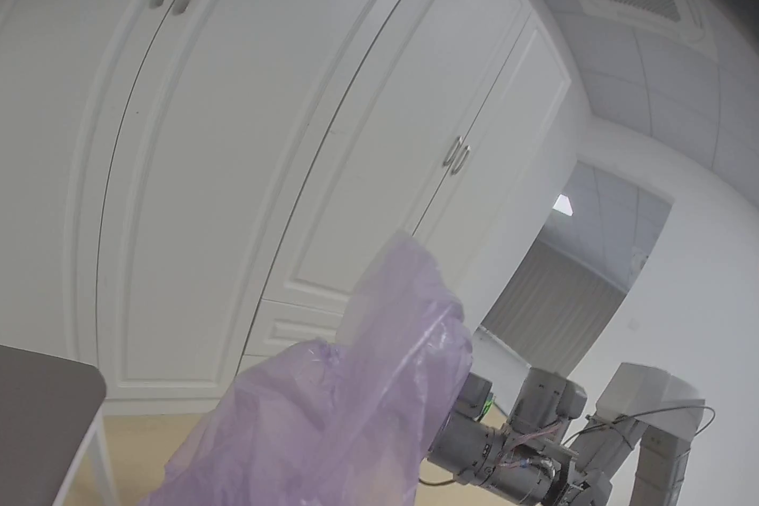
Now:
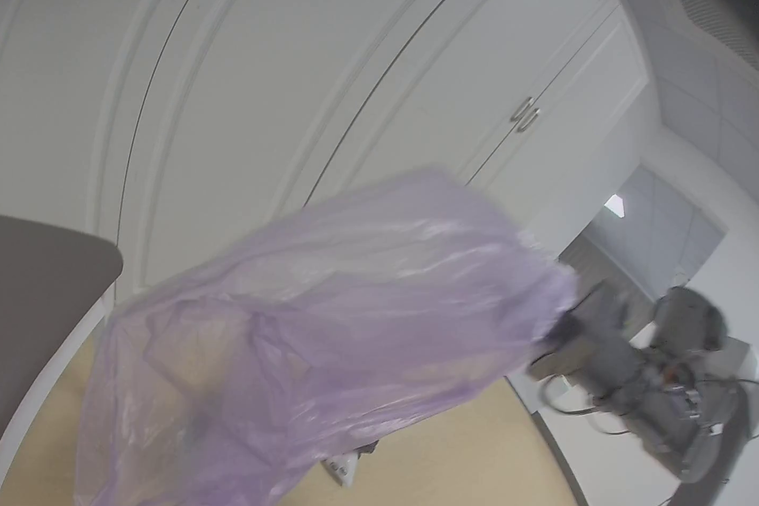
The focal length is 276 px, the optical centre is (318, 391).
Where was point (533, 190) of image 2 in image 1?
[475, 226]
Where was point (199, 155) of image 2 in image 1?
[161, 258]
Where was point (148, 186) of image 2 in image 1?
[119, 291]
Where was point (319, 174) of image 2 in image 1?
[272, 258]
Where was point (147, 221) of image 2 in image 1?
[122, 321]
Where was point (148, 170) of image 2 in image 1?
[117, 276]
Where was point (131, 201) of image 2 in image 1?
[105, 305]
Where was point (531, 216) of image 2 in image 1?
[478, 250]
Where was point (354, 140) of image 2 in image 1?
[300, 221]
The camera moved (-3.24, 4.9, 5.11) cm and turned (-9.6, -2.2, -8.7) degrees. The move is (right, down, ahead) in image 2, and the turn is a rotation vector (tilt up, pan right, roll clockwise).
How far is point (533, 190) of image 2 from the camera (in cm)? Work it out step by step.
Match in image 1: (475, 226)
Lens distortion: too large to triangulate
Depth by eye ≈ 66.4 cm
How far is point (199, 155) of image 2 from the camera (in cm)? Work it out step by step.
Match in image 1: (161, 258)
Lens distortion: too large to triangulate
Depth by eye ≈ 41.9 cm
